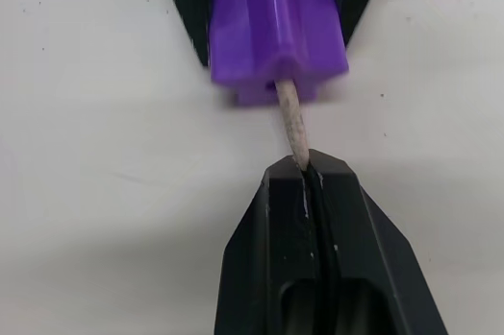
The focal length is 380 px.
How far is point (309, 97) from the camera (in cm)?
10.4
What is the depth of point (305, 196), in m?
0.075
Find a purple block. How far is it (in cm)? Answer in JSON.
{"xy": [276, 30], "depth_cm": 8.3}
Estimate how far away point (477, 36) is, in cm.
11.7
